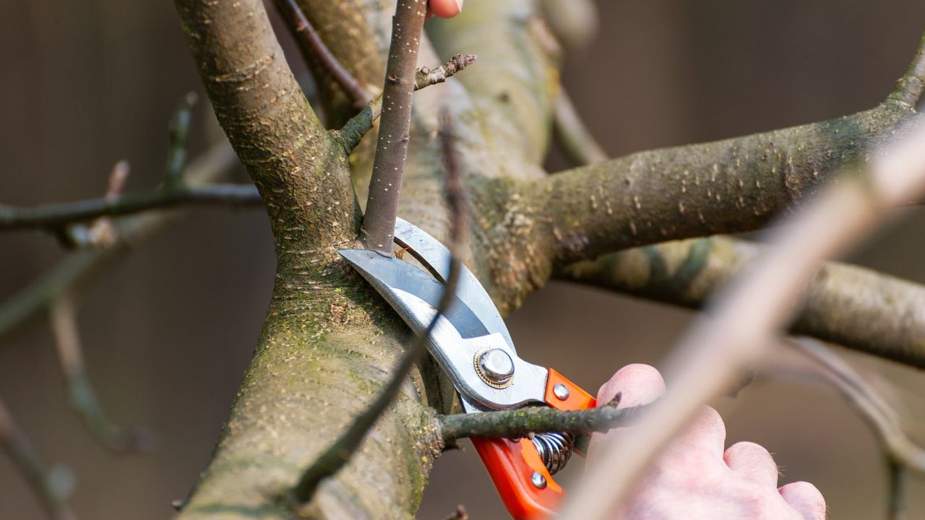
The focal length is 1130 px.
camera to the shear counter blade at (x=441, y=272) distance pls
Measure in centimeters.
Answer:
About 38.7 centimeters.
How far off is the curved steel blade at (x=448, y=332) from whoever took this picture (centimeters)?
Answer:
About 37.2 centimeters.
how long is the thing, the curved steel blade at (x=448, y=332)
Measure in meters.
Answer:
About 0.078 meters.
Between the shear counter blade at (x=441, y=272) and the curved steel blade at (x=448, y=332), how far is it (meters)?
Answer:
About 0.025 meters.
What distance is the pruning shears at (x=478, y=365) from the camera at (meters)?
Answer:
About 0.373 meters.
